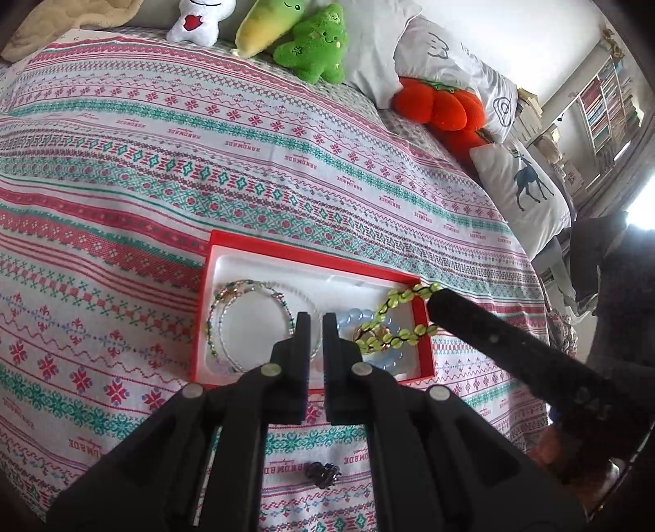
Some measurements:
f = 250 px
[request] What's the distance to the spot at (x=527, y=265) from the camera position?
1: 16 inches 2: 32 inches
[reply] 1
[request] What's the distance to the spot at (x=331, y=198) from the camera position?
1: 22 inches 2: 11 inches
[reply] 2
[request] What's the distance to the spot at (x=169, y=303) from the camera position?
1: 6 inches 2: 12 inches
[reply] 1
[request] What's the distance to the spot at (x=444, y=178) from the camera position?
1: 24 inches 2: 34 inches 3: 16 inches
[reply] 3
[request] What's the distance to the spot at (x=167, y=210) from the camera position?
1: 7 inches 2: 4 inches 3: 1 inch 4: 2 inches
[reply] 1
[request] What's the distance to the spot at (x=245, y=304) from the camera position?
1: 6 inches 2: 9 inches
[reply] 1
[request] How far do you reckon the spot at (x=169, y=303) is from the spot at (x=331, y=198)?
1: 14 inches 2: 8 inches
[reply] 2
